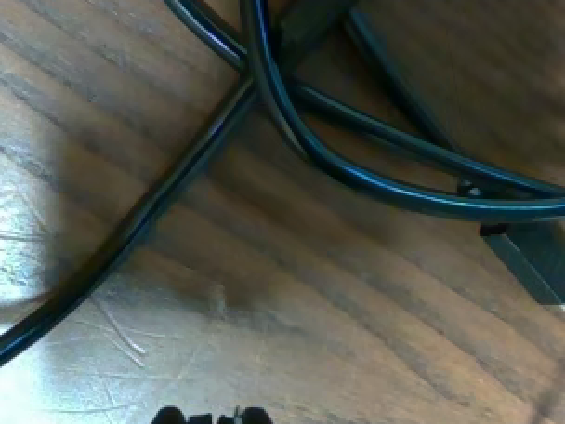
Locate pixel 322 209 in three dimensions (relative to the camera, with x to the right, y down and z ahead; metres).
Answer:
(0.007, 0.000, 0.119)

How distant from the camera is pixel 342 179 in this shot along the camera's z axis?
10.9 centimetres

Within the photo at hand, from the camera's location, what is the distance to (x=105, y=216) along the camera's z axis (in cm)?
11.0

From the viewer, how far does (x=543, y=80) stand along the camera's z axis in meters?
0.123

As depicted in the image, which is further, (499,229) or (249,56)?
(499,229)

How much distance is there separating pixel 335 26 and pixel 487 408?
88 millimetres

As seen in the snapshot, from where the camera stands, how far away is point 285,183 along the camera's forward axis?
116 millimetres

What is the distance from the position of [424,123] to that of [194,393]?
0.069 m

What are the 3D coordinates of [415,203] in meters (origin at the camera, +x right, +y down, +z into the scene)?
(0.023, -0.001, 0.112)

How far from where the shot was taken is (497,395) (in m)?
0.137

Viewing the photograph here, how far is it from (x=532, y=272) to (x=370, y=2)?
61 millimetres

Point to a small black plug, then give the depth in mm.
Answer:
(538, 266), 124 mm

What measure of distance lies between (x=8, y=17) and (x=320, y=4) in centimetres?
5.3

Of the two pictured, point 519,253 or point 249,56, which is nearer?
point 249,56

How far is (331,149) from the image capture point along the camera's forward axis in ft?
0.356

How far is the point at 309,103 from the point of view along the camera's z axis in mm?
112

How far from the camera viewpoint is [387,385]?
0.131 metres
